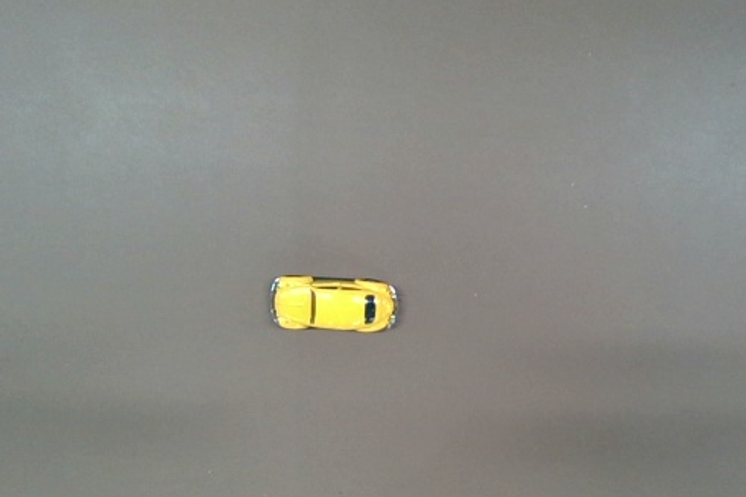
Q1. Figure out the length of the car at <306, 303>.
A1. 113 mm.

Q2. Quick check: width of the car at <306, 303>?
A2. 45 mm.

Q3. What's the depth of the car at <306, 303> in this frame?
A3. 512 mm.

